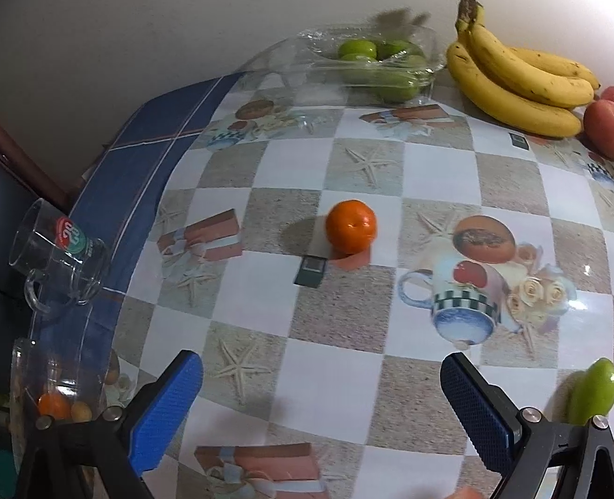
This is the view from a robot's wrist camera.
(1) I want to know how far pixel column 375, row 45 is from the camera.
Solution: Approx. 29.6 cm
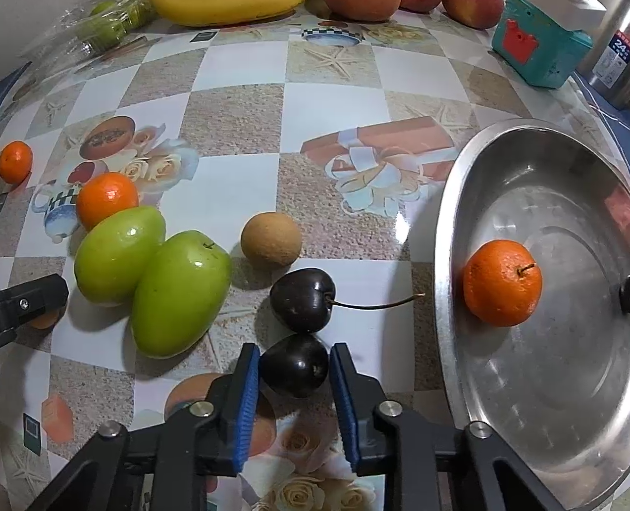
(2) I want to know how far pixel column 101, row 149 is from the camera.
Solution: Approx. 16.9 cm
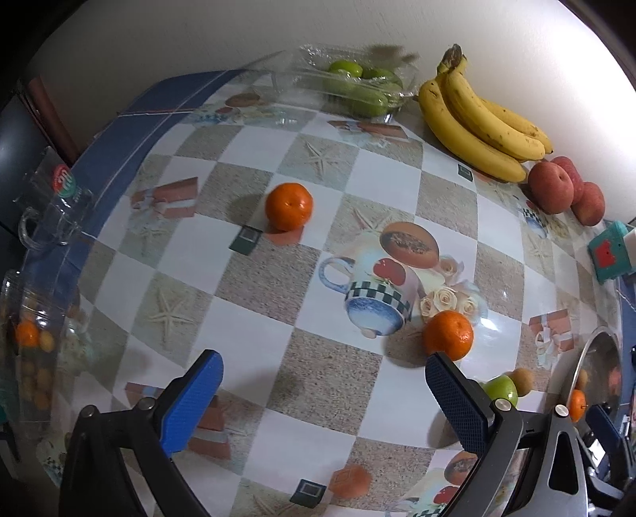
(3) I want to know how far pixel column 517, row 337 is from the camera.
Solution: Approx. 16.7 cm
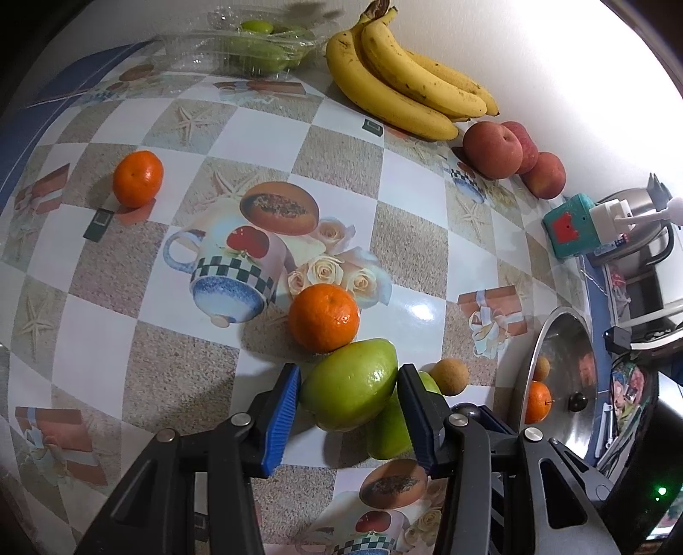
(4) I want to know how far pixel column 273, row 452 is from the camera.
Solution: Approx. 6.9 cm
